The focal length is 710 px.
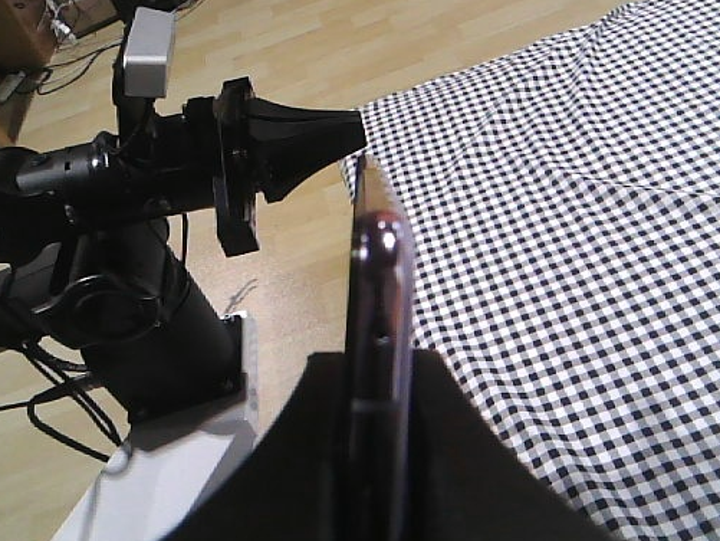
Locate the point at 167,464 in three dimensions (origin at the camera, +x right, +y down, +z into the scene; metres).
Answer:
(-0.148, 0.149, 0.562)

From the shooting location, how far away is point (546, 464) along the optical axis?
727 millimetres

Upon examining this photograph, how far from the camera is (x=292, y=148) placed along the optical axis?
437 millimetres

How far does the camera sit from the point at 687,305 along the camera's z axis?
0.816 metres

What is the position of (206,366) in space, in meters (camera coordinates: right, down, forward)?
(-0.117, 0.073, 0.550)

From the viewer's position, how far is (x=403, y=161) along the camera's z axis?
116.5 cm

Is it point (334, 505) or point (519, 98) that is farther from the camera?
point (519, 98)

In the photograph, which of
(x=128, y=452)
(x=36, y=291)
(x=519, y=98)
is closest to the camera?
(x=36, y=291)

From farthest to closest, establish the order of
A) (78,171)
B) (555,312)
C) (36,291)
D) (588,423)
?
(555,312) > (588,423) > (36,291) > (78,171)

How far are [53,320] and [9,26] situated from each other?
3253mm

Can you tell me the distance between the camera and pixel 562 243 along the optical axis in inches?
36.84

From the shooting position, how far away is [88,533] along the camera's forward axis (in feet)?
1.806

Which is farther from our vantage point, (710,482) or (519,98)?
(519,98)

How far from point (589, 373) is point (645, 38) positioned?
704 mm

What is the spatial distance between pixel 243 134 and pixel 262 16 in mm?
2799

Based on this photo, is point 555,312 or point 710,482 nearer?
point 710,482

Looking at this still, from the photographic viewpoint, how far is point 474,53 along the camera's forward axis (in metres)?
2.303

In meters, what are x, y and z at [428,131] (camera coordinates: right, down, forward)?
(0.119, -0.238, 1.205)

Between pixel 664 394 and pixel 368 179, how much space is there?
2.148 ft

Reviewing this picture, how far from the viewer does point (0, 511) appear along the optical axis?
5.074 ft

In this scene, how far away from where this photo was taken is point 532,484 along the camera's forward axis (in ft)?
0.279

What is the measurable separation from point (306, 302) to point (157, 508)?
3.905 ft

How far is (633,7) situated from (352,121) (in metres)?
1.086
